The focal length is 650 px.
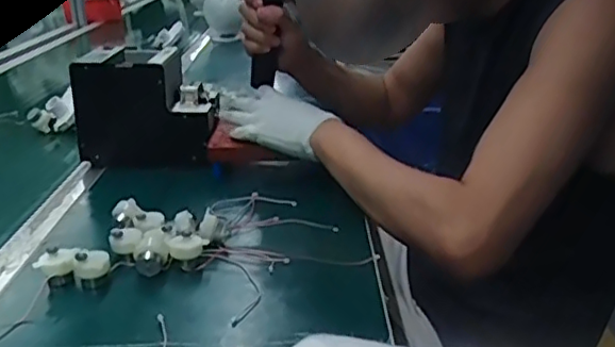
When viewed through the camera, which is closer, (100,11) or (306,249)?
(306,249)

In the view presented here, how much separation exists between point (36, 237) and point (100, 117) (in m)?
0.227

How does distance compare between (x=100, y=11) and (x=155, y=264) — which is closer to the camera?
(x=155, y=264)

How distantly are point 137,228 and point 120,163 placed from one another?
0.250 m

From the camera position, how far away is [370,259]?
2.052 ft

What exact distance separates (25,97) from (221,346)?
2.113 m

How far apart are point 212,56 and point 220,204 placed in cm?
101.2

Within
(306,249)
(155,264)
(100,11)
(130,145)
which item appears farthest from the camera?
(100,11)

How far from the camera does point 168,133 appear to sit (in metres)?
0.863

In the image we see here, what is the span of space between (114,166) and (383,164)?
0.392 metres

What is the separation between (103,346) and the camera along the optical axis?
509mm

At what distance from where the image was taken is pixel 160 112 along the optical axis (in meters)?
0.854

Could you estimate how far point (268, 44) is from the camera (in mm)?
836

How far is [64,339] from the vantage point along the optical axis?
0.523m

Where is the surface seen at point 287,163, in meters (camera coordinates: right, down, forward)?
(-0.024, -0.012, 0.782)

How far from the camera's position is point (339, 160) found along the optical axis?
72.4 centimetres

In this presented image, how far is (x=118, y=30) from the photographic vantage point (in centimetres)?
214.2

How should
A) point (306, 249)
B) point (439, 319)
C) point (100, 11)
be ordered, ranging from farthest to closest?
point (100, 11) → point (439, 319) → point (306, 249)

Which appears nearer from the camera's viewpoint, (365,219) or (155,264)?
(155,264)

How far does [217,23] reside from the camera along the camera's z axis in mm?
1695

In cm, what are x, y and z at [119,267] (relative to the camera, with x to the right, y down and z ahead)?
(-18.1, 9.1, 62.6)

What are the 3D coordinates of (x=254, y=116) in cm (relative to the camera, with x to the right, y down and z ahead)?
(-6.7, -7.2, 82.1)

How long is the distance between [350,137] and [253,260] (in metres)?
0.197
